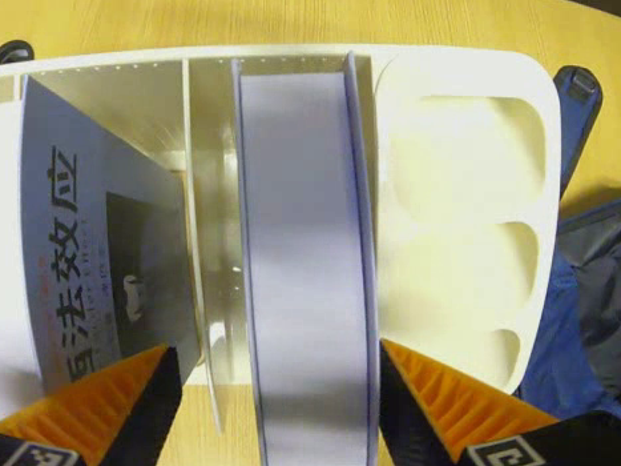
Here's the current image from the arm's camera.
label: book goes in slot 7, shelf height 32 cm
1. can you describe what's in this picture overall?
a gripper with orange ribbed fingers is reaching over a cream-white organizer on a yellowish wooden surface. the organizer has upright slots with books in them and a side with rounded compartments. some dark blue material is off to the right.
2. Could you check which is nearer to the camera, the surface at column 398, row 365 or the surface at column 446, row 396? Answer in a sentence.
Of the two, the surface at column 398, row 365 and the surface at column 446, row 396, the one nearest the camera is the surface at column 446, row 396.
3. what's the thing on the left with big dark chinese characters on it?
it looks like a book with a pale and dark grey cover.
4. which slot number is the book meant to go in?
slot 7
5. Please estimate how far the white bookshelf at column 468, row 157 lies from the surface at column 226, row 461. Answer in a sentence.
From the white bookshelf at column 468, row 157 to the surface at column 226, row 461 it is 37 cm.
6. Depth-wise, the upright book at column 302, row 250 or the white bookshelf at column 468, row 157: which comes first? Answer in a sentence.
Depth-wise, of the upright book at column 302, row 250 and the white bookshelf at column 468, row 157, the nearer is the upright book.
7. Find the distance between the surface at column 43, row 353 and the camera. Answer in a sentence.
The surface at column 43, row 353 is at a depth of 10 cm.
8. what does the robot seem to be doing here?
it seems to be putting a book into the organizer or taking one out.
